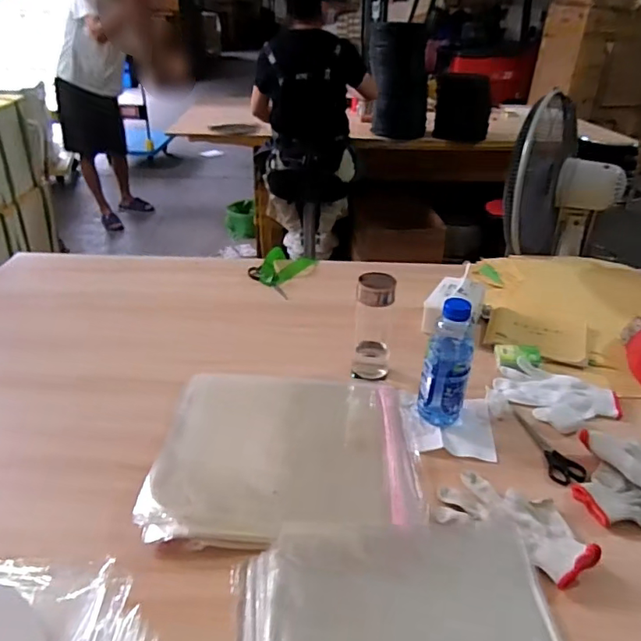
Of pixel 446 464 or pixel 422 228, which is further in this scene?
pixel 422 228

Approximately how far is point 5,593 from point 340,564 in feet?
1.10

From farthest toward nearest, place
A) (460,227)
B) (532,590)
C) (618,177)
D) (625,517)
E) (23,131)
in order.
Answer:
(460,227)
(23,131)
(618,177)
(625,517)
(532,590)

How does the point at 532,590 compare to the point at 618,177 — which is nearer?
the point at 532,590

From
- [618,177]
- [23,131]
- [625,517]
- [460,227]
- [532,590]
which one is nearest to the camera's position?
[532,590]

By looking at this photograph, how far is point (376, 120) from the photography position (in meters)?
2.54

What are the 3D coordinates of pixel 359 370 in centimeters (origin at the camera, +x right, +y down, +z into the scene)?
(6.9, 8.8, 91.0)

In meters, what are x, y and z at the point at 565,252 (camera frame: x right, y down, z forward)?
(0.670, -0.186, 1.420)

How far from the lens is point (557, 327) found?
1017mm

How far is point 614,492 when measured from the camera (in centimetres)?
69.0

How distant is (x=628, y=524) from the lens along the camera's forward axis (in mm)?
655

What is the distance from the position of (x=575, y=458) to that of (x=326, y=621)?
1.448ft

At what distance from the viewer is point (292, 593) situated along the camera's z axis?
56.6cm

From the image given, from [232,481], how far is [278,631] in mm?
197

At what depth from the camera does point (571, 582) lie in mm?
584

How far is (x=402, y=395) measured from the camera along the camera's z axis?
0.86 meters

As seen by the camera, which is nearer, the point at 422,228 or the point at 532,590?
the point at 532,590

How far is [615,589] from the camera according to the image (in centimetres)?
59.1

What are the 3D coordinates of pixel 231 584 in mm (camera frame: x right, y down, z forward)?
(-100, 295, 581)

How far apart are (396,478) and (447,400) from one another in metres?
0.16

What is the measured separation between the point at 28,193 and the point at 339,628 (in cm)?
233.1

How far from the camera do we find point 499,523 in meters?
0.64

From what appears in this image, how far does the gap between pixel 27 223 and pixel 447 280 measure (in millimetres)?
1951
